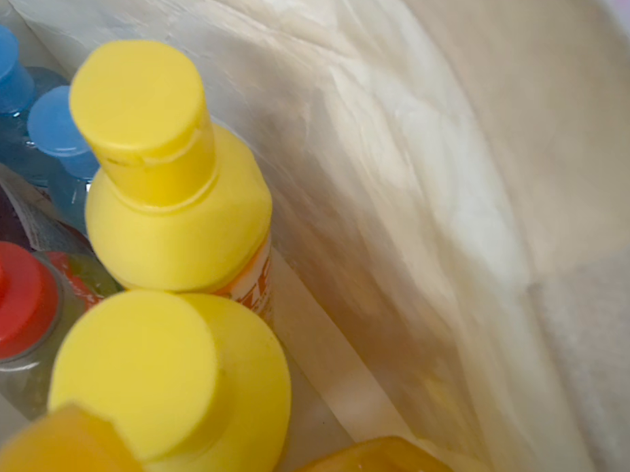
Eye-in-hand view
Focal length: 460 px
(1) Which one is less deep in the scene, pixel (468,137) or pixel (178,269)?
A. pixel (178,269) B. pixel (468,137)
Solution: B.
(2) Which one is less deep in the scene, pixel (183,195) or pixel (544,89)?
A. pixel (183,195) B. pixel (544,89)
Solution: B.
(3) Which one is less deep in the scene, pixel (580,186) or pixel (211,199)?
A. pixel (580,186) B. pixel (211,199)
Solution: A.
